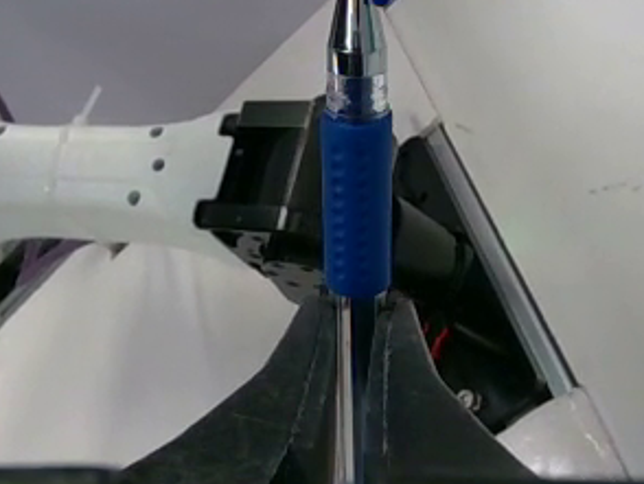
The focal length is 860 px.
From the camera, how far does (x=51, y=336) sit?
0.781 metres

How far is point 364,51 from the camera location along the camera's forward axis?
0.113m

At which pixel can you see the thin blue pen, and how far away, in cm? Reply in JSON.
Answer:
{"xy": [358, 141], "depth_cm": 12.0}

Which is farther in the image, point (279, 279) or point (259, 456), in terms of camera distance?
point (279, 279)

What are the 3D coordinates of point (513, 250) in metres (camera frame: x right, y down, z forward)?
(0.103, 0.005, 0.455)

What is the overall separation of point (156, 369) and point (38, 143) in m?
0.246

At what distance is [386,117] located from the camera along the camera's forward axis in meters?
0.121

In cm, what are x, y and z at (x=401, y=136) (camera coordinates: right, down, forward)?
(5.1, -6.7, 54.8)

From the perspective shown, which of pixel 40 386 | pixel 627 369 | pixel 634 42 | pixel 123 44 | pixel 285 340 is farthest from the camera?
pixel 40 386

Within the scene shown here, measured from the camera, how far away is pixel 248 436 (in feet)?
0.289

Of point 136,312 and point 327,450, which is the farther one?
point 136,312

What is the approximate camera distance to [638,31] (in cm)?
45.1

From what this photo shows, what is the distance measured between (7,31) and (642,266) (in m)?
0.482

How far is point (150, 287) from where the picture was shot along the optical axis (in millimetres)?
696

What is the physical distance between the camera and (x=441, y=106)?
54.2cm

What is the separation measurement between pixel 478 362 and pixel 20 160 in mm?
252

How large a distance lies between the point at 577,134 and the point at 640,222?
71mm

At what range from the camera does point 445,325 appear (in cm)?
44.9
